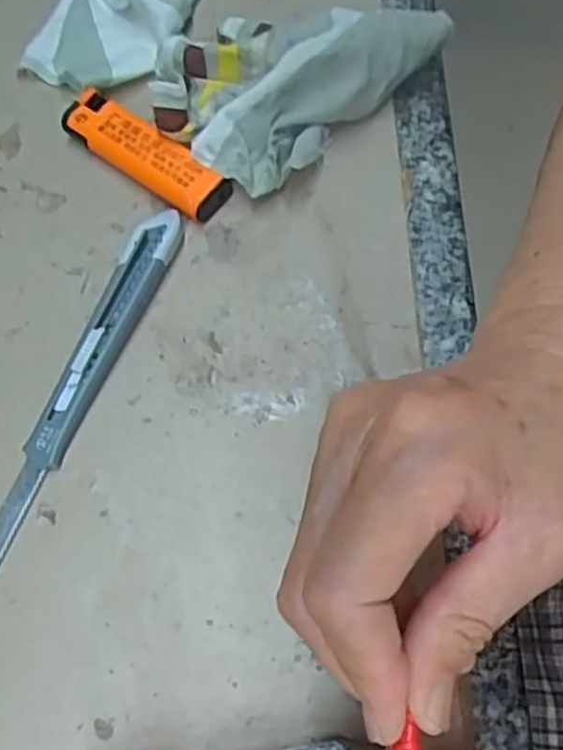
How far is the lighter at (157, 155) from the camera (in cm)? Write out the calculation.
Endpoints: (71, 104), (223, 206)
Actual span ≈ 8.1 cm
Span in the image = √((223 - 71)² + (206 - 104)²) = 183 px
Focal length ≈ 740 px
Distance = focal length × actual span / span in the image = 740 × 8.1 / 183 = 32.8 cm
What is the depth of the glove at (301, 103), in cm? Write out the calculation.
Endpoints: (235, 184), (444, 13)
Actual span ≈ 11.9 cm
Span in the image = √((444 - 235)² + (184 - 13)²) = 270 px
Distance = focal length × actual span / span in the image = 740 × 11.9 / 270 = 32.6 cm
